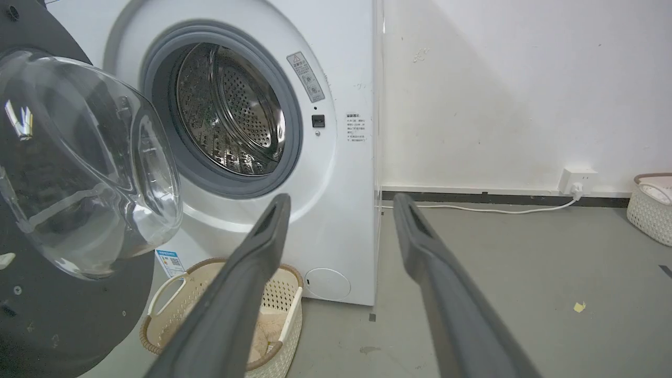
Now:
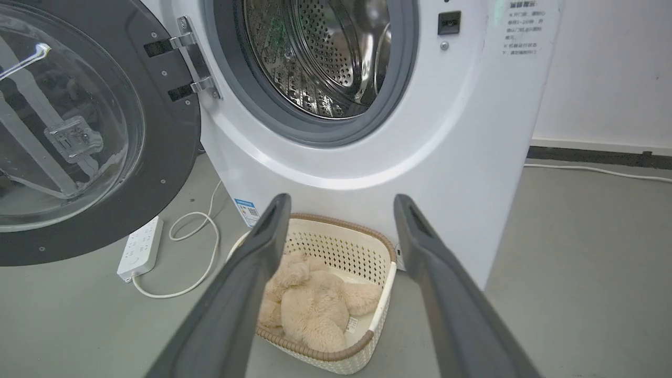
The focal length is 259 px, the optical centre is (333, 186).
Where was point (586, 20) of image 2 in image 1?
[431, 106]
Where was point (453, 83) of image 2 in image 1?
[326, 155]
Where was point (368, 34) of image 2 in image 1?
[280, 110]
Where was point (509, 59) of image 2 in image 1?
[351, 143]
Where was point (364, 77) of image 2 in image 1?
[280, 140]
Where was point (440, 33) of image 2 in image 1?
[314, 126]
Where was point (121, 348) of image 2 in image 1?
out of view
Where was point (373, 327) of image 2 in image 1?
[282, 339]
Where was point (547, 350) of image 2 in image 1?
[421, 344]
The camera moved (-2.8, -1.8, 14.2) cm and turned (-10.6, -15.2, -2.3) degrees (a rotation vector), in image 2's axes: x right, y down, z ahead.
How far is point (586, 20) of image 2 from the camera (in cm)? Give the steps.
Match in image 1: (431, 106)
Lens distortion: too large to triangulate
Depth by eye: about 56.2 cm
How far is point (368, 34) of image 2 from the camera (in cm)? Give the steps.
Match in image 1: (280, 110)
Lens distortion: small
Corrected for the turn = (280, 110) rotated by (10.6, 15.2, 2.3) degrees = (353, 55)
Disparity in y = 55 - 34 = 21 px
Pixels from centre = 55 - 186 = -131 px
Depth = (focal length * move down - pixels from centre * move ahead) / disparity = (259 * (-1.8) - (-131) * 14.2) / 21 = (-466.2 - (-1860.2)) / 21 = 1394 / 21 = 66.4 cm
